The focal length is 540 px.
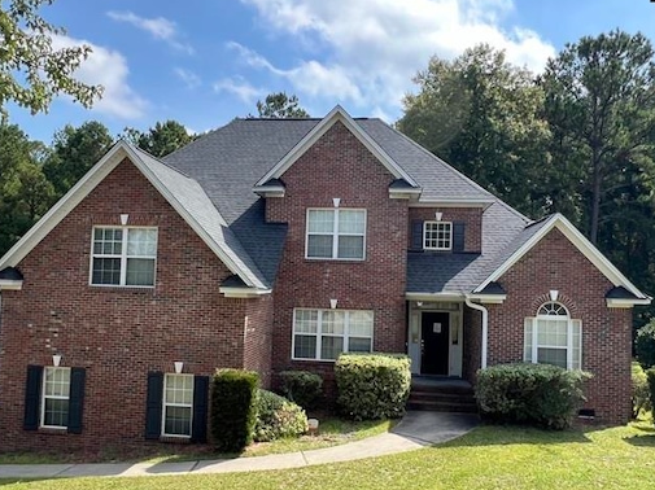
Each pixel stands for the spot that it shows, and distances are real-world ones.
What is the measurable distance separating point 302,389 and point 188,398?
3.27 metres

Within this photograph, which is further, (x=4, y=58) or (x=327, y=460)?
(x=327, y=460)

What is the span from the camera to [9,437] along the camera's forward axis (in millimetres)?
13059

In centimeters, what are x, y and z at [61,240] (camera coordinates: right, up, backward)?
(-663, 11, -1347)

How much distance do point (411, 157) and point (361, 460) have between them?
1164 centimetres

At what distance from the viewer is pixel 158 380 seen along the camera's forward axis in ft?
42.2

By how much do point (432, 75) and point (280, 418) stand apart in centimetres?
3552

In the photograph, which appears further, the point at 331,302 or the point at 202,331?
the point at 331,302

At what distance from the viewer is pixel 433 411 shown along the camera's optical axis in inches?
577

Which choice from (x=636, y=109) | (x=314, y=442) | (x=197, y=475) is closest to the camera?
(x=197, y=475)

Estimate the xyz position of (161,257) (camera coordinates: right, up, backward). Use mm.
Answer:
(-4069, -305, -13193)

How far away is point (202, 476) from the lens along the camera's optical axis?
33.1ft

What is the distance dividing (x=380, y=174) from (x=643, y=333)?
14.8 meters

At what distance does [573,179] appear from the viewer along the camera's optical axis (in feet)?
113

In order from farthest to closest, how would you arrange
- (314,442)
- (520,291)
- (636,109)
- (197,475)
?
(636,109), (520,291), (314,442), (197,475)

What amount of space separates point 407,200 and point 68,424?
1092 centimetres

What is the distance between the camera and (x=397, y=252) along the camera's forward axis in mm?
16099

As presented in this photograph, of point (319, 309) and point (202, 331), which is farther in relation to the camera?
point (319, 309)

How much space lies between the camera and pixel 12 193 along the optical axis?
37665 mm

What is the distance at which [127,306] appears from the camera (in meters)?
13.2

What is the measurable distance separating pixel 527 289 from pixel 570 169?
22.8 metres

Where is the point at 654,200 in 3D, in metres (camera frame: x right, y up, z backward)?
(20.44, 2.80, -33.36)

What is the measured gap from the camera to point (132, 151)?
13.3 metres
